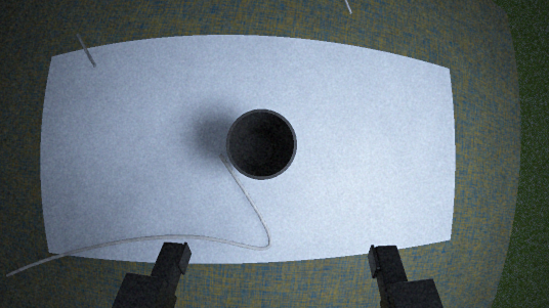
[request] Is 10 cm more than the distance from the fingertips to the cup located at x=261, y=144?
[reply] no
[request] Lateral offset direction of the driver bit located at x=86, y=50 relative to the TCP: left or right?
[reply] left
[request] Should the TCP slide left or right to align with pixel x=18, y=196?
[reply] left
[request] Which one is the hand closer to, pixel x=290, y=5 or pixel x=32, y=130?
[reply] pixel x=290, y=5
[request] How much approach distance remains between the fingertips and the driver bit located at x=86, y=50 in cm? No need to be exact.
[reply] 23
